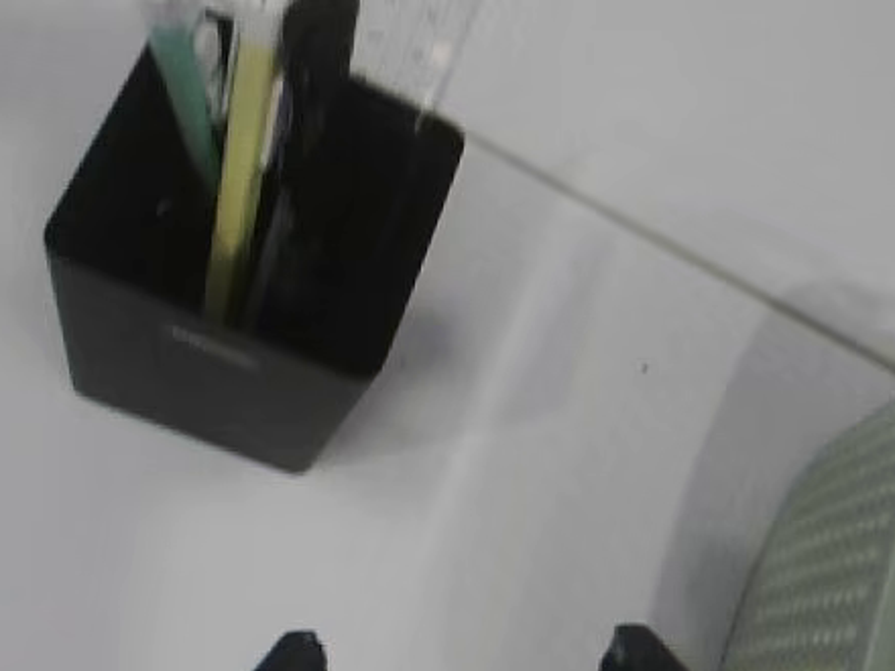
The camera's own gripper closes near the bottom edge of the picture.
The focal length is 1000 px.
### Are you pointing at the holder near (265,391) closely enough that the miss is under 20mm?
No.

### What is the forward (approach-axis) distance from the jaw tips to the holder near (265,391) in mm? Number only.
124

